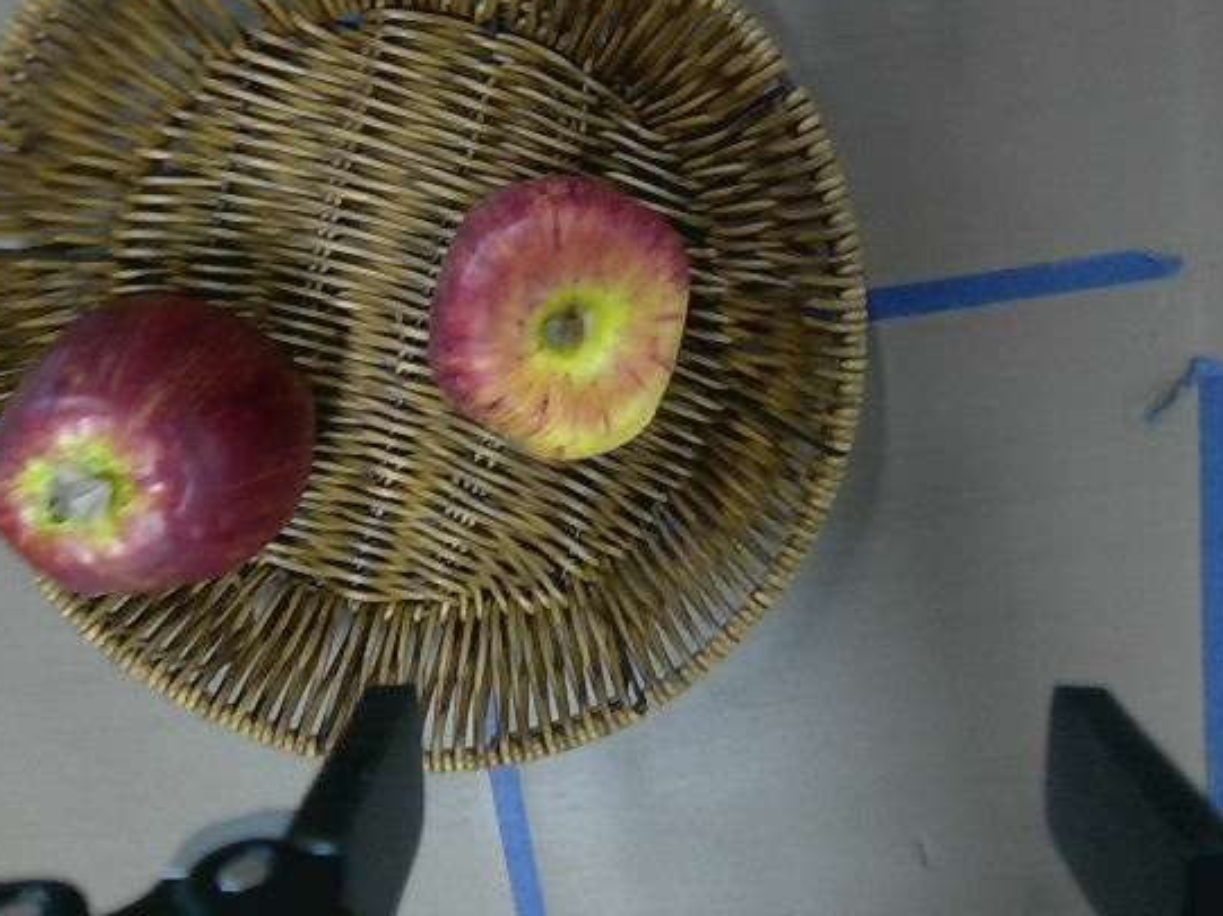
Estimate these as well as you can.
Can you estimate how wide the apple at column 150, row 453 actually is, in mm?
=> about 73 millimeters
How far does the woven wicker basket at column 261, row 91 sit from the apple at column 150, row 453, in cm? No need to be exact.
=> about 11 centimeters
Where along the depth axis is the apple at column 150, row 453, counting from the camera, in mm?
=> about 263 millimeters
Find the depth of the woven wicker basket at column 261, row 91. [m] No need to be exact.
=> about 0.30 meters
